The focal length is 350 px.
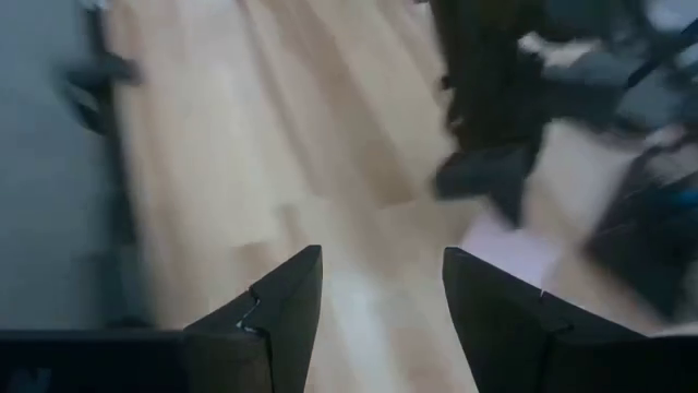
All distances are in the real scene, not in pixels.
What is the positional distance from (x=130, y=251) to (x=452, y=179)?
200mm

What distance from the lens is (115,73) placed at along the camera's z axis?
1.029 ft

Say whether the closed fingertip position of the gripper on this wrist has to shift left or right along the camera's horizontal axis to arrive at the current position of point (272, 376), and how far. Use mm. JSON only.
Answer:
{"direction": "left", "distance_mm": 24}

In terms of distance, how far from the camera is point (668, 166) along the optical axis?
42.6cm

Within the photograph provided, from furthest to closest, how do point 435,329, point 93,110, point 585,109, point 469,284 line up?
point 93,110 > point 435,329 > point 585,109 > point 469,284

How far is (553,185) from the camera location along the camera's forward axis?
15.48 inches

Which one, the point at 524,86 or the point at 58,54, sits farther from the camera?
the point at 58,54

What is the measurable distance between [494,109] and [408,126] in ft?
0.450

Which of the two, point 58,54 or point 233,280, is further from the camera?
point 58,54

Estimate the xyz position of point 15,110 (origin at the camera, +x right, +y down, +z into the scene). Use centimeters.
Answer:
(-29.6, -7.9, 31.0)

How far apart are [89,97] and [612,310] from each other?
20.31 inches

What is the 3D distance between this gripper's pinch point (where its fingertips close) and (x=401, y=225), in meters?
0.213

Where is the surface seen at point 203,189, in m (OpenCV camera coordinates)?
(-0.121, -0.009, 0.290)

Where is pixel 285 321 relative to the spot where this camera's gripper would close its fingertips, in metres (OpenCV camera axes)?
(-0.023, 0.005, -0.042)

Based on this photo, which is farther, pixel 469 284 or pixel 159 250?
pixel 159 250

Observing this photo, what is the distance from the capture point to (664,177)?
1.344 ft

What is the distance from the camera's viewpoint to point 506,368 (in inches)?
2.82

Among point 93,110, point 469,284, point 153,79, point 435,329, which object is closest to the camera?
point 469,284

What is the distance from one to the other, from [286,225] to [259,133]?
97mm

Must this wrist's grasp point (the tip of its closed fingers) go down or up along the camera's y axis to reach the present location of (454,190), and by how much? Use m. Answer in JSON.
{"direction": "up", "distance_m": 0.025}

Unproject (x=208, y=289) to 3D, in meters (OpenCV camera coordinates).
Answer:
(-0.102, 0.064, 0.253)

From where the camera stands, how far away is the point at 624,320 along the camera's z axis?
327 mm

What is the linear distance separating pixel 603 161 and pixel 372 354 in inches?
15.09

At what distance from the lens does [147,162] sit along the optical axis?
290 mm

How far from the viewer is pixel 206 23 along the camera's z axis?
1.269 feet

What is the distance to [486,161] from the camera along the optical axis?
21.8cm

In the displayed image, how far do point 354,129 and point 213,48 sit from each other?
173 millimetres
